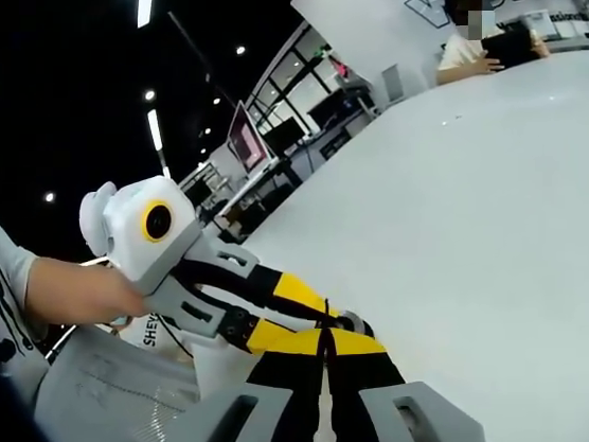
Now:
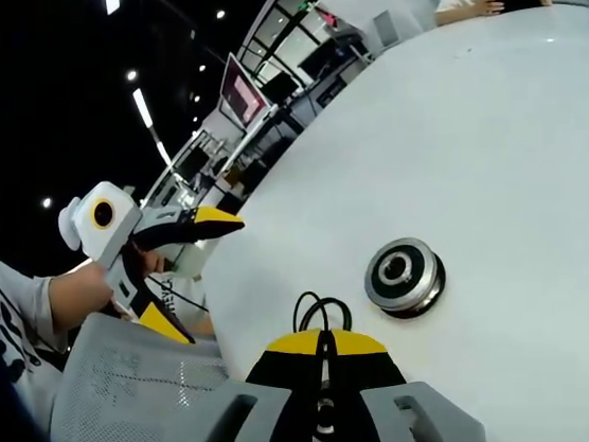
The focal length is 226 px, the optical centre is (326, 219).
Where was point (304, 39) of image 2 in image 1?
[316, 86]
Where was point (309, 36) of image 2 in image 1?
[321, 84]
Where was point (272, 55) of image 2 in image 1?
[284, 98]
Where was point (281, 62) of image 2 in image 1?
[291, 106]
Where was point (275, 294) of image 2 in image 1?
hidden
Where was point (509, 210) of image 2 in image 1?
[450, 291]
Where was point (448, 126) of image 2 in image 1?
[419, 203]
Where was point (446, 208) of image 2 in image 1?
[397, 284]
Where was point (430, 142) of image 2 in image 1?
[400, 218]
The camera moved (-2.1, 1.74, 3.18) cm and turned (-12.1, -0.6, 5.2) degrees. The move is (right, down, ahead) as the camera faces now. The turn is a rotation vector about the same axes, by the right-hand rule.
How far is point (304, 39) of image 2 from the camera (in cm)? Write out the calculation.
Same point in image 1: (316, 86)
Lens distortion: too large to triangulate
Estimated depth ~ 220.6 cm
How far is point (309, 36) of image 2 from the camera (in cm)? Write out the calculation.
Same point in image 1: (321, 84)
Lens distortion: too large to triangulate
Estimated depth ~ 213.8 cm
